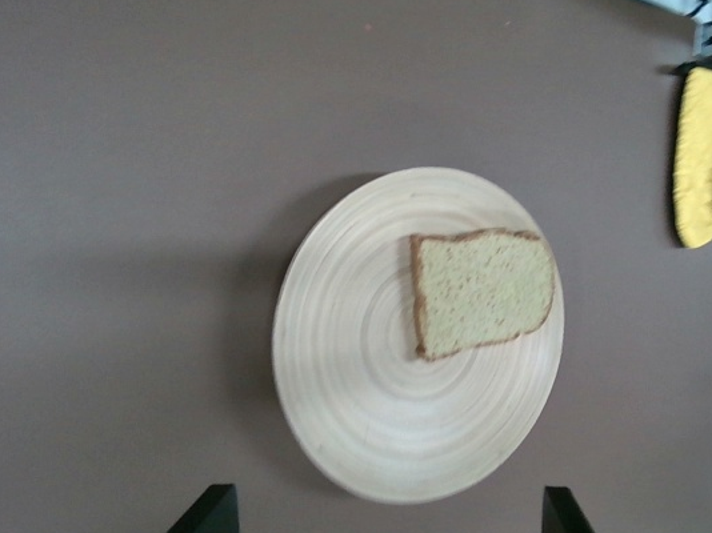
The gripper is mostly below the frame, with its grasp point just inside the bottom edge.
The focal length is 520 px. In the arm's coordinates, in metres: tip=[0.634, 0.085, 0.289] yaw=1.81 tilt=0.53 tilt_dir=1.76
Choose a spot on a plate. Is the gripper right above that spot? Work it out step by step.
Plate: pixel (367, 396)
Going straight down, the gripper lands at: (227, 366)
Offset right in the image: about 0.114 m
Offset up in the image: about -0.038 m
Image right, in the arm's axes = (cos(yaw), sin(yaw)) = (cos(1.81), sin(1.81)) = (-0.237, 0.972)
Image up, in the arm's axes = (-sin(yaw), cos(yaw)) = (-0.972, -0.237)
Move = offset right * image right + offset up * image up = 0.114 * (-0.237, 0.972) + (-0.038) * (-0.972, -0.237) = (0.010, 0.120) m
New position = tip + move = (0.634, 0.085) + (0.010, 0.120) = (0.644, 0.205) m
Length of the move = sqrt(0.010^2 + 0.120^2) = 0.120 m
Lined up (within 0.02 m)? 0.120 >= 0.02, so no
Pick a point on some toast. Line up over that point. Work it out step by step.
Toast: pixel (480, 292)
Going straight down, the gripper lands at: (227, 366)
Offset right in the image: about 0.222 m
Offset up in the image: about 0.051 m
Image right, in the arm's axes = (cos(yaw), sin(yaw)) = (cos(1.81), sin(1.81)) = (-0.237, 0.972)
Image up, in the arm's axes = (-sin(yaw), cos(yaw)) = (-0.972, -0.237)
Move = offset right * image right + offset up * image up = 0.222 * (-0.237, 0.972) + 0.051 * (-0.972, -0.237) = (-0.102, 0.204) m
New position = tip + move = (0.634, 0.085) + (-0.102, 0.204) = (0.532, 0.289) m
Length of the move = sqrt((-0.102)^2 + 0.204^2) = 0.228 m
Lined up before moving (within 0.02 m)? 0.228 >= 0.02, so no
